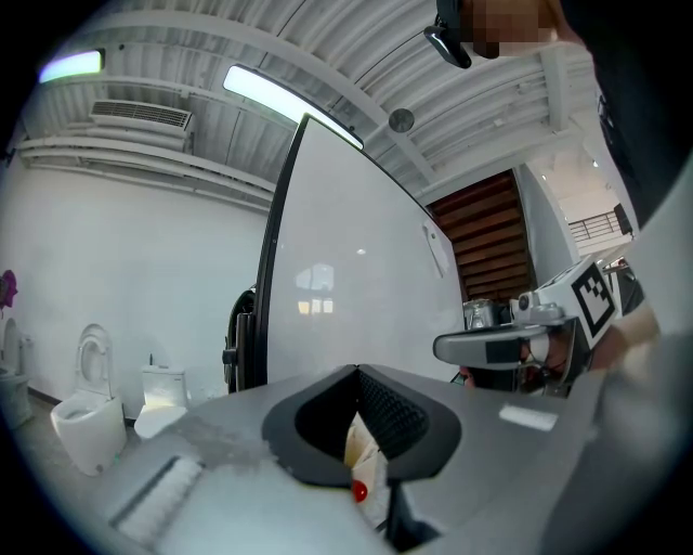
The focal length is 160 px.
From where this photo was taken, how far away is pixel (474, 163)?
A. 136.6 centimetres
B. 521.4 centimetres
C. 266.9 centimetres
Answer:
A
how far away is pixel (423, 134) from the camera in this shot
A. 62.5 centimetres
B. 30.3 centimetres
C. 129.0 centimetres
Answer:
C
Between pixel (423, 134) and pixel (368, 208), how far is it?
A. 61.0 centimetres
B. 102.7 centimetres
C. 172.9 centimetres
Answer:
C
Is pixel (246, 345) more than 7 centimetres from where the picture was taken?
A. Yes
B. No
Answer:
A
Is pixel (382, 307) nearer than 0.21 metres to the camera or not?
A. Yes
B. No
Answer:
B
